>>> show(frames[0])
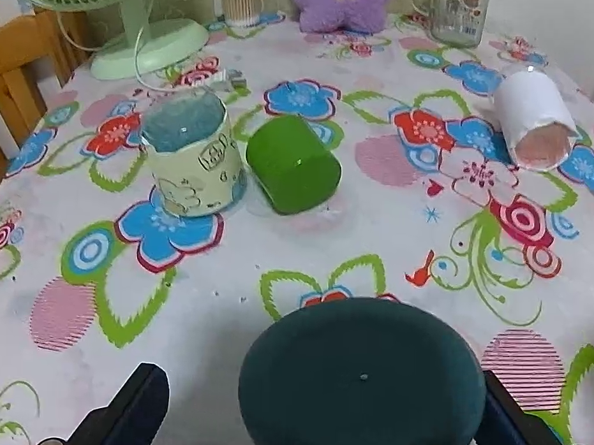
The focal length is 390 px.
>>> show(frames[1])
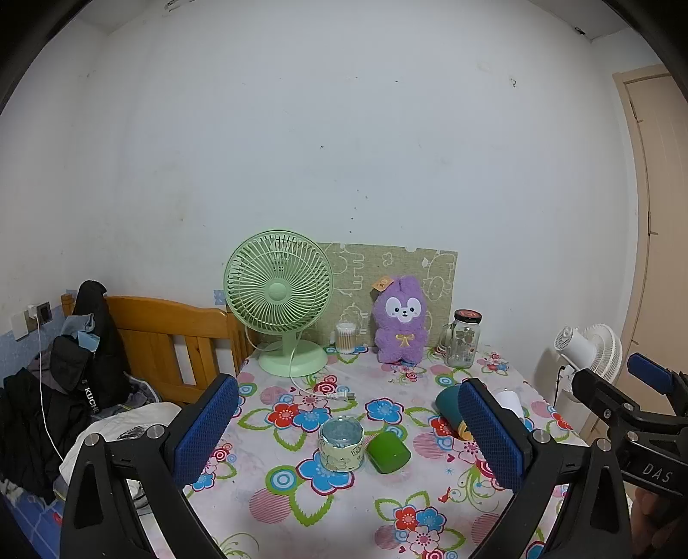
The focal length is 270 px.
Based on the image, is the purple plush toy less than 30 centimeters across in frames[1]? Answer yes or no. Yes
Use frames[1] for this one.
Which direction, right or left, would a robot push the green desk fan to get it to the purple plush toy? right
